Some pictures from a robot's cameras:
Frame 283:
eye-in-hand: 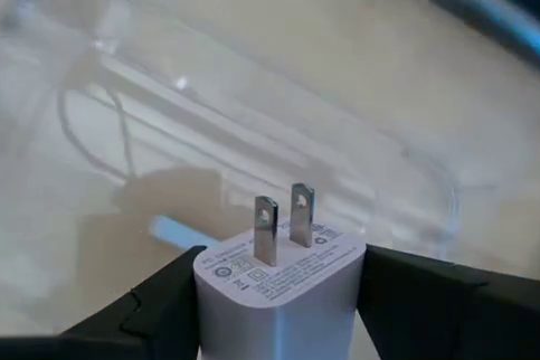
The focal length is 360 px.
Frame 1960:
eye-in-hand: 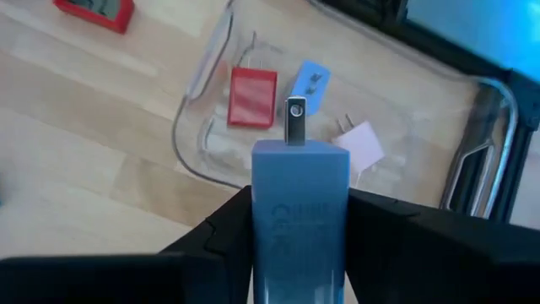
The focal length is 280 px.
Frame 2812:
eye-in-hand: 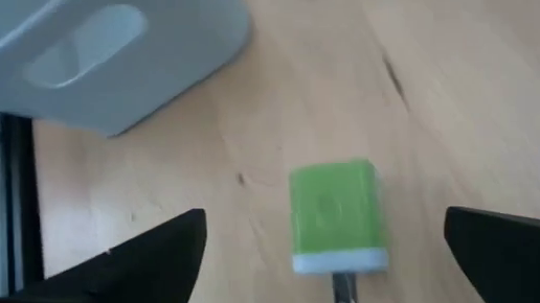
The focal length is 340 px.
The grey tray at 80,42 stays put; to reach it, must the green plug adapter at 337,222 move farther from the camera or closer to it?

Farther.

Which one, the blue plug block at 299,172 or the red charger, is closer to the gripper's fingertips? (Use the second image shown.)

The blue plug block.

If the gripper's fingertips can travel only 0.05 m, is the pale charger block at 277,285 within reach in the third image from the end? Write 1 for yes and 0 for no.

1

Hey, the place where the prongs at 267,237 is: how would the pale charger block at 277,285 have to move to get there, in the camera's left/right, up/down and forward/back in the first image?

0.002 m to the left, 0.010 m up and 0.008 m forward.

